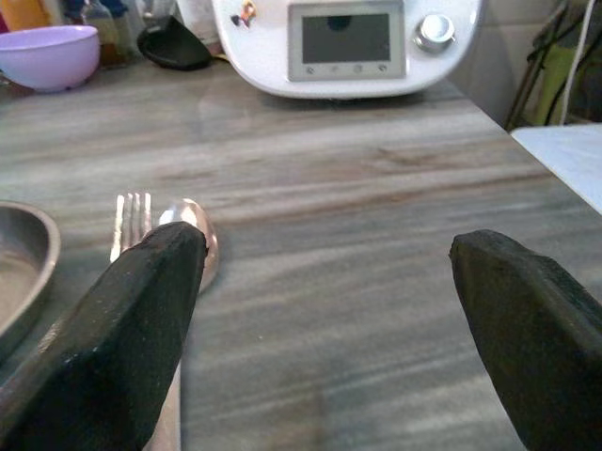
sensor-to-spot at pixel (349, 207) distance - 27.1 cm
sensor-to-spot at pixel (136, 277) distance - 6.9 cm
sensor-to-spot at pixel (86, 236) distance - 25.7 cm
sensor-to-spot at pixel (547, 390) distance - 6.5 cm
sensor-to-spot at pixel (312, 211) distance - 26.9 cm
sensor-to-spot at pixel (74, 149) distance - 37.4 cm
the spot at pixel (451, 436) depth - 14.9 cm
